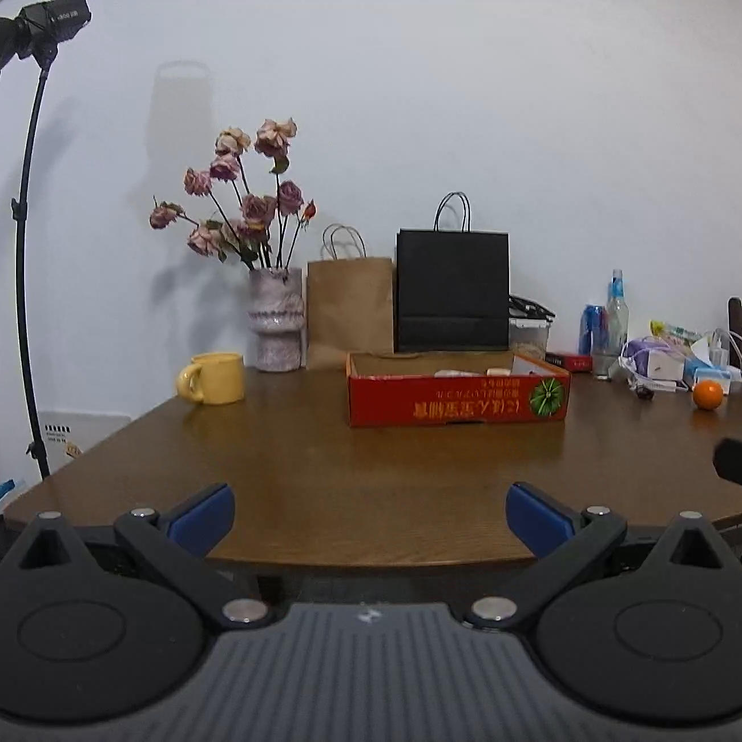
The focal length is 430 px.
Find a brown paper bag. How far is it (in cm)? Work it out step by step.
Location: (350, 294)
Edges: (306, 297), (392, 297)
Size in pixels = 392 - 306 = 86 px
True size ≈ 20.8 cm
Depth = focal length × true size / size in pixels = 430 × 20.8 / 86 = 104.0 cm
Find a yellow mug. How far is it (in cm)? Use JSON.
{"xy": [213, 379], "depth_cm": 68.7}
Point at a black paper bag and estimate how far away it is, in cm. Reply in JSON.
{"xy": [451, 294], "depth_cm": 93.0}
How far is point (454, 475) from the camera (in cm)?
42.8
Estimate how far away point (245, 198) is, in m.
0.797
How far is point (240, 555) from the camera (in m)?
0.290
